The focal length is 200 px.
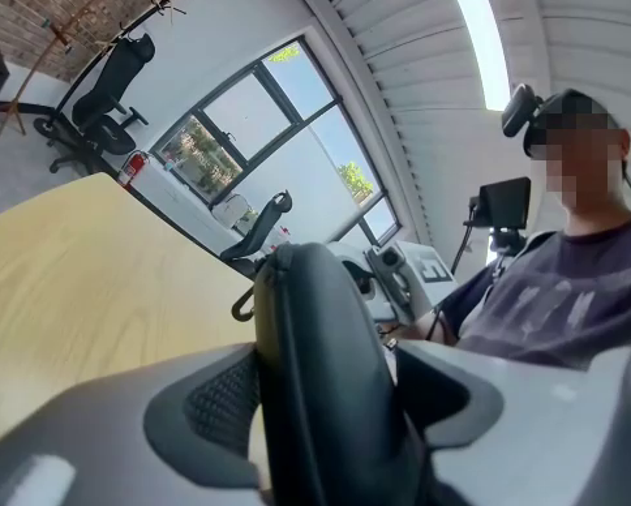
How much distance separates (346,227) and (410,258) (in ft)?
9.498

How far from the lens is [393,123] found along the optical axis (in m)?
2.184

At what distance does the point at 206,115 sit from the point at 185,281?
2174mm

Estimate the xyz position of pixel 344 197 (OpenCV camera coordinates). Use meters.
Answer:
(0.432, -0.825, 2.818)

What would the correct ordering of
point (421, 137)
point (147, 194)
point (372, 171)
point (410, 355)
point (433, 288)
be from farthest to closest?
point (372, 171) → point (421, 137) → point (147, 194) → point (433, 288) → point (410, 355)

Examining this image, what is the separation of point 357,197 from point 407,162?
0.926 m

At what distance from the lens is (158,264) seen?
356mm

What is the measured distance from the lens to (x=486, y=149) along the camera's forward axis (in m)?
1.403

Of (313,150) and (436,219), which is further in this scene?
(436,219)

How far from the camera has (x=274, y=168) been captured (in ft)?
7.332

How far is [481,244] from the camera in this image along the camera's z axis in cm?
228.7

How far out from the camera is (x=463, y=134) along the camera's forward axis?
1519mm

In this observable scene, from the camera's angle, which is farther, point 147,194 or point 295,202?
point 295,202

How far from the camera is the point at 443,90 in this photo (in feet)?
4.275

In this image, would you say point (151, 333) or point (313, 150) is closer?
point (151, 333)

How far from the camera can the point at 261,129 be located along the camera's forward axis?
199.1 centimetres

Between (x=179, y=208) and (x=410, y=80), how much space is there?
2734 mm

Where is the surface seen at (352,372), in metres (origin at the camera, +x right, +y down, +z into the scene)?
(0.016, 0.052, 0.078)

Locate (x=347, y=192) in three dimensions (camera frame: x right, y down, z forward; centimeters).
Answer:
(47.0, -90.2, 280.0)

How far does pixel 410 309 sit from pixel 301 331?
0.162 meters

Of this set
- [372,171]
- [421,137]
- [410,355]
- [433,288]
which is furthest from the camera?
[372,171]

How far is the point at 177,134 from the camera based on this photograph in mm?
1662

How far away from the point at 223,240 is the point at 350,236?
75.34 inches
